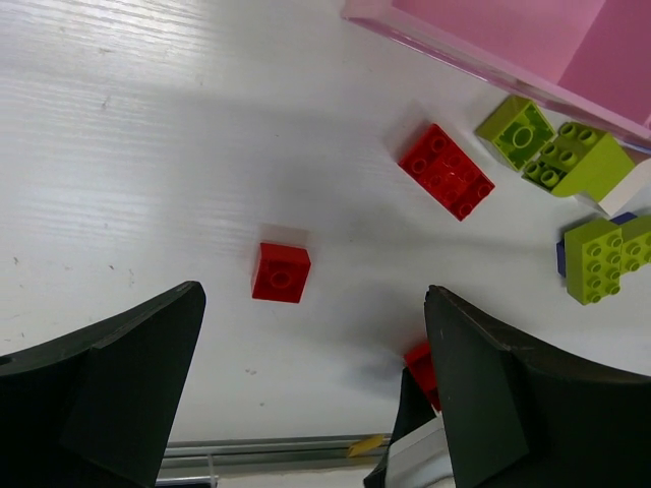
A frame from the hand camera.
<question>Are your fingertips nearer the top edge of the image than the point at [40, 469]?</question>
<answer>Yes.</answer>
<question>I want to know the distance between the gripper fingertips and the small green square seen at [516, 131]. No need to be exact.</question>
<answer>17 cm.</answer>
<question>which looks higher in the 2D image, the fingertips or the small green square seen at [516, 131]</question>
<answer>The small green square seen at [516, 131].</answer>
